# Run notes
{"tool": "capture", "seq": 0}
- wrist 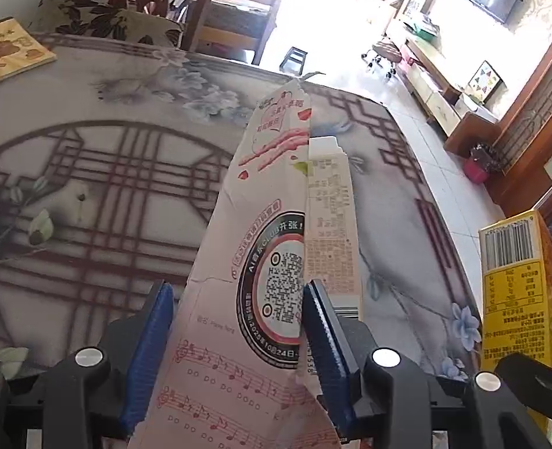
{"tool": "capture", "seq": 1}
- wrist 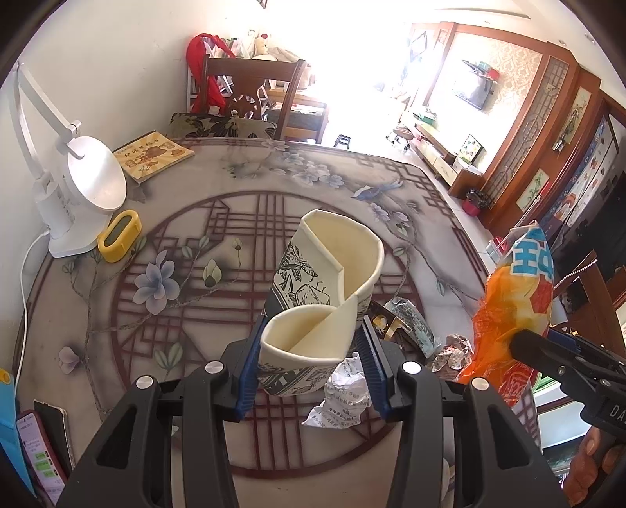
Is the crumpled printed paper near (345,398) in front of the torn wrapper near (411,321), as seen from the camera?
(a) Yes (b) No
(a)
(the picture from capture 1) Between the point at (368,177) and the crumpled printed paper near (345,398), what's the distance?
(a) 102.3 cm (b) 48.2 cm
(b)
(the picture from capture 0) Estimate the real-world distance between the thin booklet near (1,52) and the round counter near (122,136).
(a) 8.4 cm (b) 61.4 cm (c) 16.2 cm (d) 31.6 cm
(d)
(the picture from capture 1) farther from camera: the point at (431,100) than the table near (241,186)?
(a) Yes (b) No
(a)
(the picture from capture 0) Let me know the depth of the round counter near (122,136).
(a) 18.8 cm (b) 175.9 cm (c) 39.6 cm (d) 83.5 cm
(c)
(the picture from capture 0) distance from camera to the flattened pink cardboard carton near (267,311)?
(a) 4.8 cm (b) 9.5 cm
(b)
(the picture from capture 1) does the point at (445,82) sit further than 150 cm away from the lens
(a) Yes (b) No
(a)
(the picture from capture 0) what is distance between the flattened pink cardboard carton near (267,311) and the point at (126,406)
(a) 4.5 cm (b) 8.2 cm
(a)
